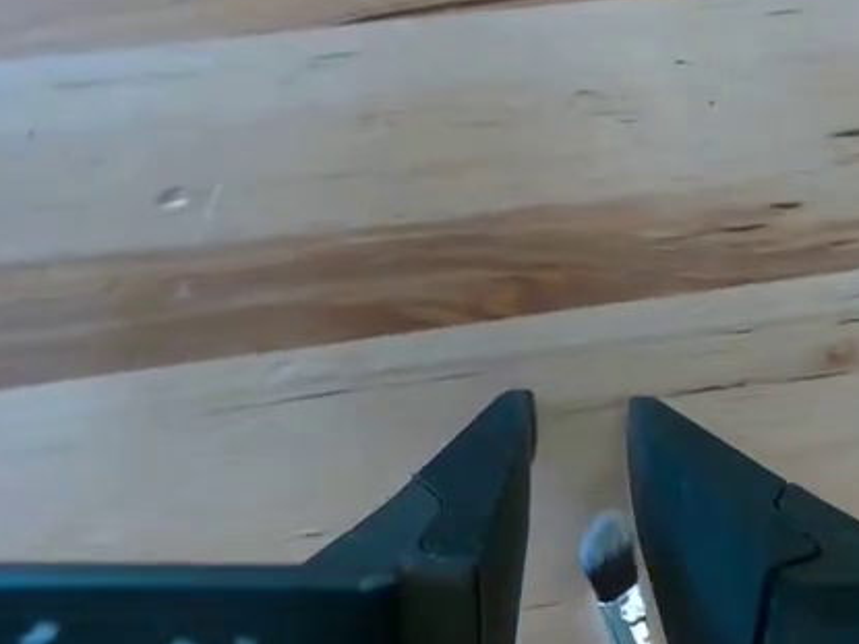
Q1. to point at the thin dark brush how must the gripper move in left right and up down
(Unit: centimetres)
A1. right by 0.4 centimetres, down by 2.4 centimetres

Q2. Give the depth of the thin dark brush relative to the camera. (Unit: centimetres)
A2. ~11.6 centimetres

